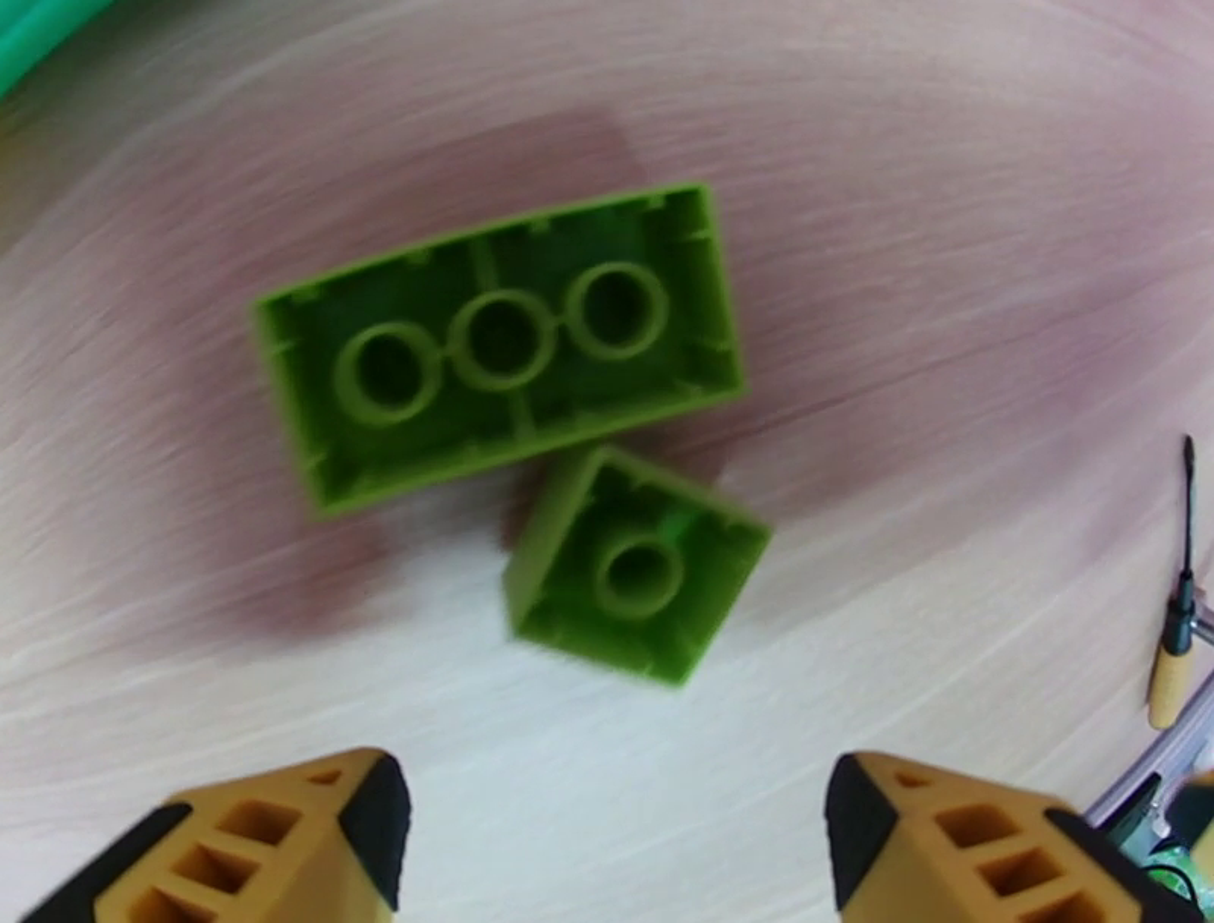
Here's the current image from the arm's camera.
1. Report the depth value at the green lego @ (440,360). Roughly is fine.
Estimated at 8 cm.
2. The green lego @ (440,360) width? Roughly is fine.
That'd be about 3 cm.
